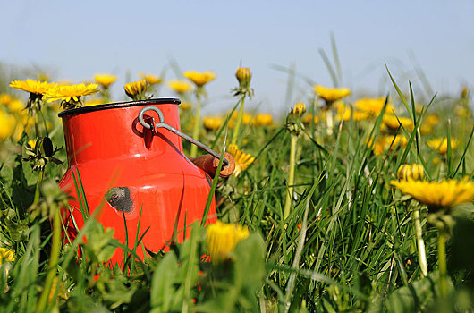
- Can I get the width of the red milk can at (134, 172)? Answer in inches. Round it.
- 5 in.
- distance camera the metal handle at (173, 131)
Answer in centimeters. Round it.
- 59 cm.
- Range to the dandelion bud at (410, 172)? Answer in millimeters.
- 561 mm.
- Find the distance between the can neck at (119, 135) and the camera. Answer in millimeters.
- 593 mm.
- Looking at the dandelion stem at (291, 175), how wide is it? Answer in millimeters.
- 5 mm.
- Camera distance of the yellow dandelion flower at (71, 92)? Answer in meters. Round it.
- 0.63 m.
